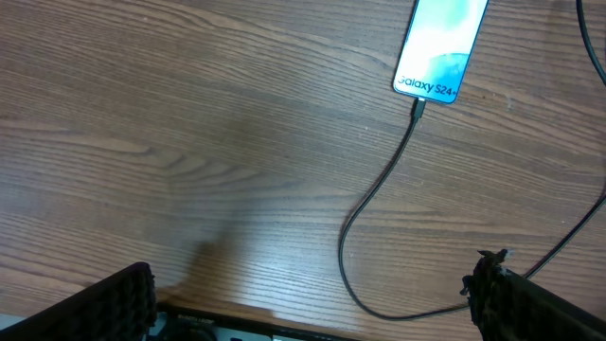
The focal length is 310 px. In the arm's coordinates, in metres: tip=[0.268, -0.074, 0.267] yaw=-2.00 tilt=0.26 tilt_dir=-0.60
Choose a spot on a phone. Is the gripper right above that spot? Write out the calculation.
Phone: at (447, 19)
Where the gripper would land: (292, 153)
Gap right in the picture ≈ 0.167 m
Gap up in the picture ≈ 0.149 m
Picture right, in the arm's axes = (cos(yaw), sin(yaw)) = (cos(-2.00), sin(-2.00)) = (-0.416, -0.909)
Picture up, in the arm's axes = (-sin(yaw), cos(yaw)) = (0.909, -0.416)
Move = gap right × picture right + gap up × picture up = 0.167 × (-0.416, -0.909) + 0.149 × (0.909, -0.416) = (0.066, -0.214) m
New position = tip + move = (0.268, -0.074) + (0.066, -0.214) = (0.334, -0.288) m
Length of the move = √(0.066² + (-0.214)²) = 0.224 m
Lined up (within 0.02 m)? 0.224 ≥ 0.02, so no
